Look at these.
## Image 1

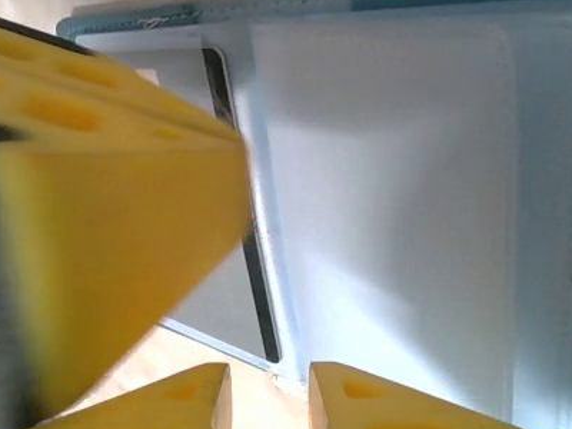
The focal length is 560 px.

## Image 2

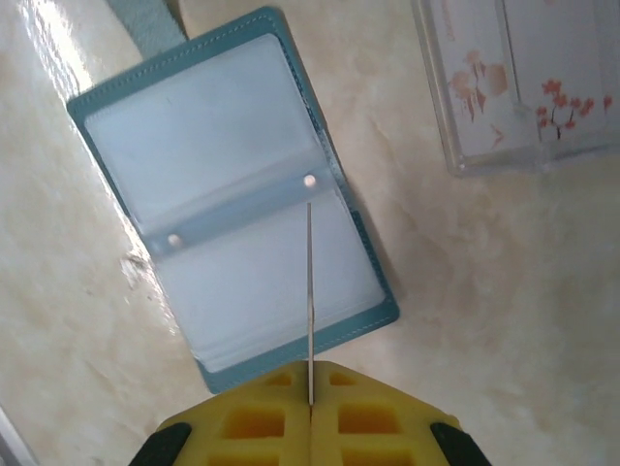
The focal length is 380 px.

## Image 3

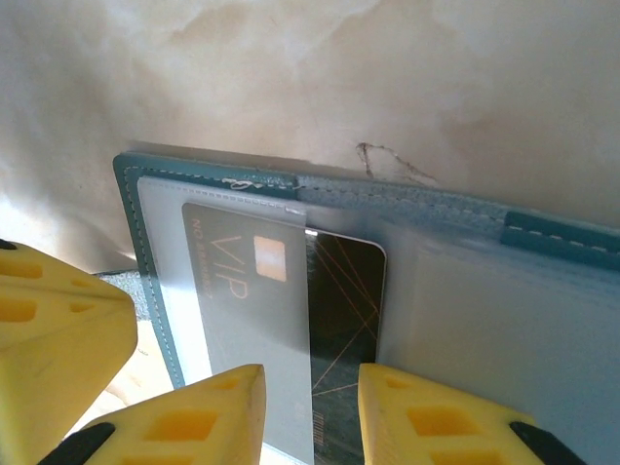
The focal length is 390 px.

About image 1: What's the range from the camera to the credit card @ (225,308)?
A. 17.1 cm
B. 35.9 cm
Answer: A. 17.1 cm
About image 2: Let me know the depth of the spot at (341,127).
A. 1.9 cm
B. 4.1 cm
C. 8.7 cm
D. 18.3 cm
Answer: D. 18.3 cm
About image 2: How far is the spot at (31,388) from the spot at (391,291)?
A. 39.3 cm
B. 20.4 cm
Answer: B. 20.4 cm
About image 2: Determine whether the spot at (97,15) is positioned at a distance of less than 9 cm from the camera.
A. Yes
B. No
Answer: B. No
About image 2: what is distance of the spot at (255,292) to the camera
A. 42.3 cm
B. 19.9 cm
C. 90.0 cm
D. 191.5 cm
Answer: B. 19.9 cm
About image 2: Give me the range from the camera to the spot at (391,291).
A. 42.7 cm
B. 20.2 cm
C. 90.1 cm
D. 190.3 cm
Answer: B. 20.2 cm
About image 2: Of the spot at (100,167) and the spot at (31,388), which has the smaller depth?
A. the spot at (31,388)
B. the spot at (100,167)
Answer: B. the spot at (100,167)
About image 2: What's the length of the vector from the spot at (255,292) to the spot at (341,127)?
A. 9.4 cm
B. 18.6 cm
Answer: A. 9.4 cm
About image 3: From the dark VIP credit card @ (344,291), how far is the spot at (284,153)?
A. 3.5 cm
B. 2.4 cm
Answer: A. 3.5 cm
